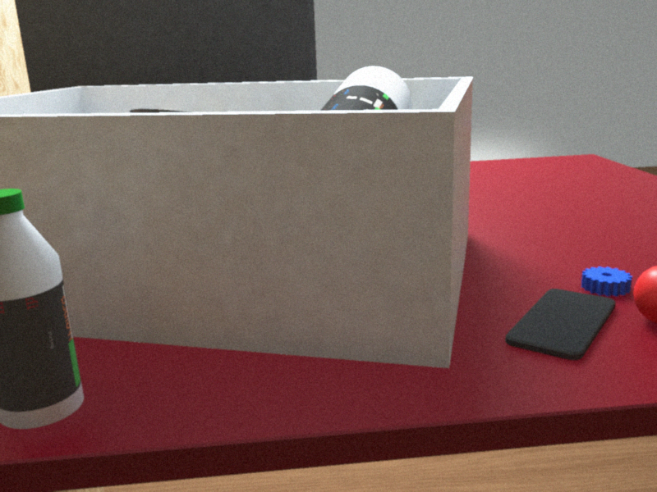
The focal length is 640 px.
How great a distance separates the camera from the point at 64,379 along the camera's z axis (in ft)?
1.64

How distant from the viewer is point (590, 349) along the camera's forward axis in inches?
22.84

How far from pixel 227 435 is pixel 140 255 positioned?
0.21 m

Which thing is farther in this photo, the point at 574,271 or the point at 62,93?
the point at 62,93

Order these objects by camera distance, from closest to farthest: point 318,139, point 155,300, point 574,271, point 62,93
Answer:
point 318,139
point 155,300
point 574,271
point 62,93

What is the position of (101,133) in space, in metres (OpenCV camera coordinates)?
(-0.201, -0.100, 0.569)

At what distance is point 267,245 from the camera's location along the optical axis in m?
0.56

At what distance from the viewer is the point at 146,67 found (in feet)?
3.60

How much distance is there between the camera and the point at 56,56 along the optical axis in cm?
110.9

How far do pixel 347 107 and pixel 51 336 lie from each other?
1.063 feet

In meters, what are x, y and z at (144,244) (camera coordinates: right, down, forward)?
(-0.170, -0.001, 0.594)

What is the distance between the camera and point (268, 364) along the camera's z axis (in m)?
0.58

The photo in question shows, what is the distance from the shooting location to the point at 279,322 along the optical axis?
585 millimetres

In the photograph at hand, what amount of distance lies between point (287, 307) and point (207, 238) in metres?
0.10

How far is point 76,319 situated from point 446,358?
364 mm

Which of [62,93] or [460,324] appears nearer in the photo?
[460,324]

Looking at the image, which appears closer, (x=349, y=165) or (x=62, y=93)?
(x=349, y=165)

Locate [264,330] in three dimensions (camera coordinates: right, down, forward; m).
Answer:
(-0.059, 0.077, 0.591)

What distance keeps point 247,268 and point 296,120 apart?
0.14m

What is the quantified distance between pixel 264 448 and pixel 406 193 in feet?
0.74

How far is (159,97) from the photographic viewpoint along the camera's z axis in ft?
3.16

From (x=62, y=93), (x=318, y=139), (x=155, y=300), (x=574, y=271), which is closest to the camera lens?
(x=318, y=139)

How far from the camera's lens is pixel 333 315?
56.9 cm
